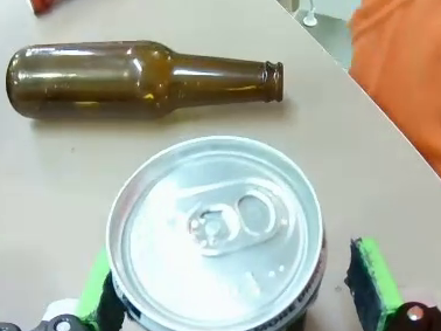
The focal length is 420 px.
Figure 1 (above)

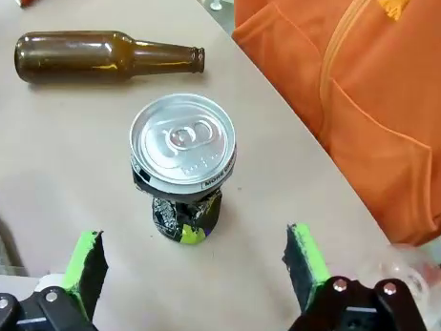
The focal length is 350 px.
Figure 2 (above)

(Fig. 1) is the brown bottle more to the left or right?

Left.

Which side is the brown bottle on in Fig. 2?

Left.

